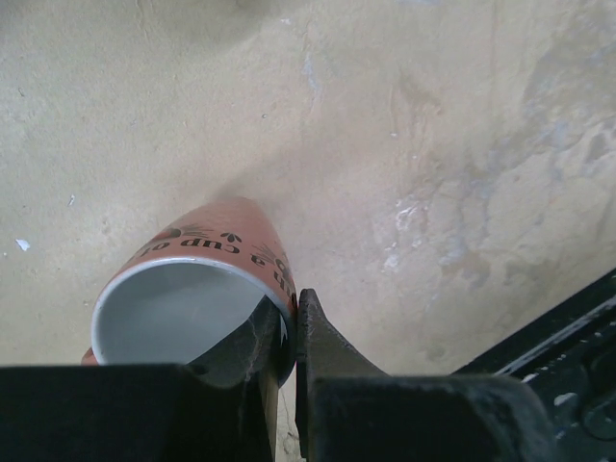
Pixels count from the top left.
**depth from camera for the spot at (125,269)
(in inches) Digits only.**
4.5

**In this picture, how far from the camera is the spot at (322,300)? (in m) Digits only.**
0.247

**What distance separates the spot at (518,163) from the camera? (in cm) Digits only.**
25.2

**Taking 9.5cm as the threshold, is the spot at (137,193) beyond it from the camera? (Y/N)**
Y

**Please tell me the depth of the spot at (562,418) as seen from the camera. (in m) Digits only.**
0.301

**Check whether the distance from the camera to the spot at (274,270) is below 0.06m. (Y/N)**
N

